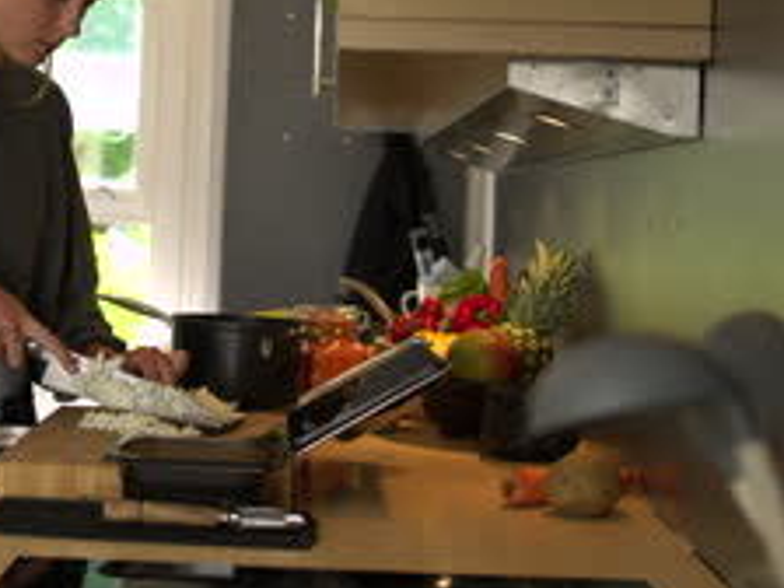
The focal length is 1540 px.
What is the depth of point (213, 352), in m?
1.940
